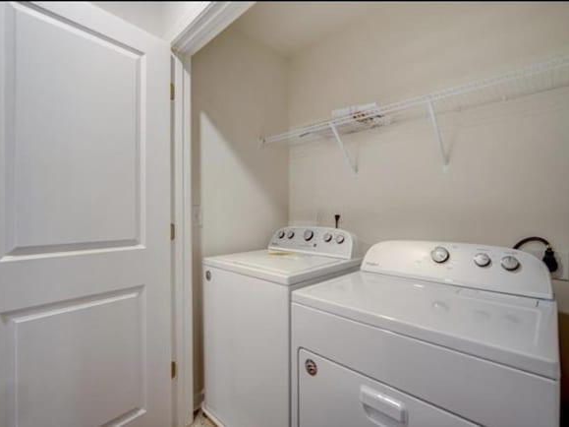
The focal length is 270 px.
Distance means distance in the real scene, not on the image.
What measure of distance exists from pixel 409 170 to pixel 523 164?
49 cm

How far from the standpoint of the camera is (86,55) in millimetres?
1000

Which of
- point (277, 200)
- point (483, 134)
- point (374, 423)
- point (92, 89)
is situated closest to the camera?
point (374, 423)

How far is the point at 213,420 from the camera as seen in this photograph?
1512 millimetres

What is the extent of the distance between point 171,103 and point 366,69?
99 cm

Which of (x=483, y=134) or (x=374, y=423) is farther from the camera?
(x=483, y=134)

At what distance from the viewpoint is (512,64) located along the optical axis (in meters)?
0.95

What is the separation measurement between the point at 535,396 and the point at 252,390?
1063mm

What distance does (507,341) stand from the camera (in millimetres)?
685

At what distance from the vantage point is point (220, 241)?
174cm

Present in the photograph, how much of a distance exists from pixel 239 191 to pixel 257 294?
816 millimetres

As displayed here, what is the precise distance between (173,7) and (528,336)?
1546 millimetres

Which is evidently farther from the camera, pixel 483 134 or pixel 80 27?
pixel 483 134

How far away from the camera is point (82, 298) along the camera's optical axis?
111 cm

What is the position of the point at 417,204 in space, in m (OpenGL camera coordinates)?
(0.74, 0.05, -1.53)

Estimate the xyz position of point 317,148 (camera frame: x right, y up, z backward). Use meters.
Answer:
(0.24, 0.48, -1.99)

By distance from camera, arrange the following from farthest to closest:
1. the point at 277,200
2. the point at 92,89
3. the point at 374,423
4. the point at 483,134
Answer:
the point at 277,200, the point at 483,134, the point at 92,89, the point at 374,423

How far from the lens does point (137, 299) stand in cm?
129

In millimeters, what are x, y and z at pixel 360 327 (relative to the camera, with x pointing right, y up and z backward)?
(244, -368, -887)

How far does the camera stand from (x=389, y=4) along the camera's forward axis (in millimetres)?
679

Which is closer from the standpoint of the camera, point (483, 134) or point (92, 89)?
point (92, 89)

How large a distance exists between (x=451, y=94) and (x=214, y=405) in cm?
195

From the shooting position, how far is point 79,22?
92 centimetres
